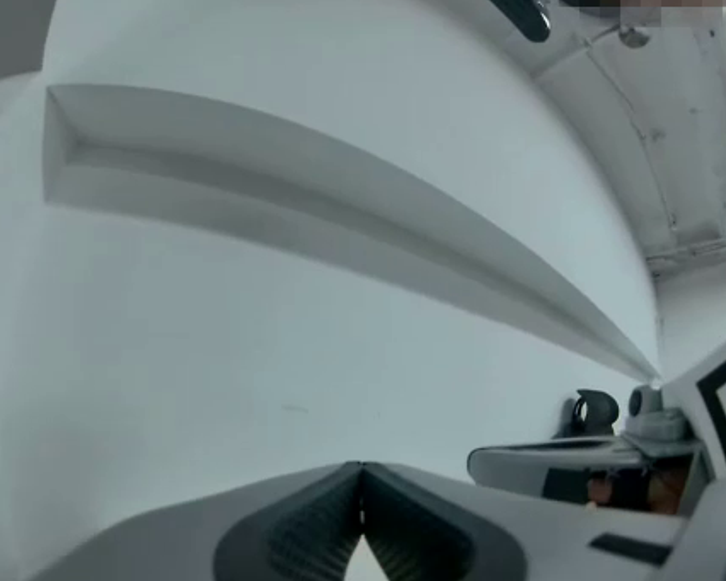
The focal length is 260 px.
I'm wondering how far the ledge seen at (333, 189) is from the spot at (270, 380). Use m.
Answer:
about 0.392 m
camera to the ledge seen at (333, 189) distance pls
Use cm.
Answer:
about 52.7 cm
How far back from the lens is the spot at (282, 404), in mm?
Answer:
about 398 mm
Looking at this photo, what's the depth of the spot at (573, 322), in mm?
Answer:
about 999 mm
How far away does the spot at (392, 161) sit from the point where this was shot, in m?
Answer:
about 0.442 m
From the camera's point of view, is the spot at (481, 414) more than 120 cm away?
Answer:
nope
